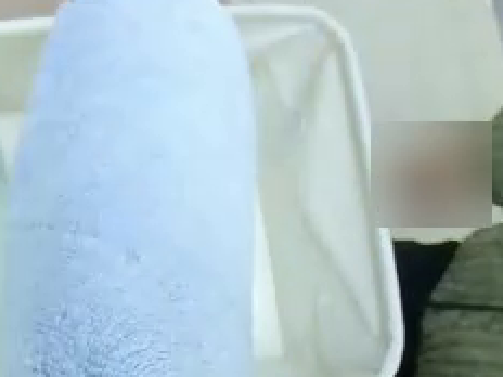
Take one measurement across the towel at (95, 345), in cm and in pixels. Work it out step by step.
Actual size ≈ 5.3 cm
Edges: (4, 344), (249, 349)
Apparent size = √((249 - 4)² + (349 - 344)²) = 245 px
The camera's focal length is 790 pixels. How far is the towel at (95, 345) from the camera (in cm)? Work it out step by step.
Depth = focal length × actual size / apparent size = 790 × 5.3 / 245 = 17.1 cm
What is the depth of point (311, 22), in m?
0.41
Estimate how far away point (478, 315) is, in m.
0.51
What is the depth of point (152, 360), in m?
0.15
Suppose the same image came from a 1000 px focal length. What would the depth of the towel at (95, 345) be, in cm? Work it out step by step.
Depth = focal length × actual size / apparent size = 1000 × 5.3 / 245 = 21.6 cm
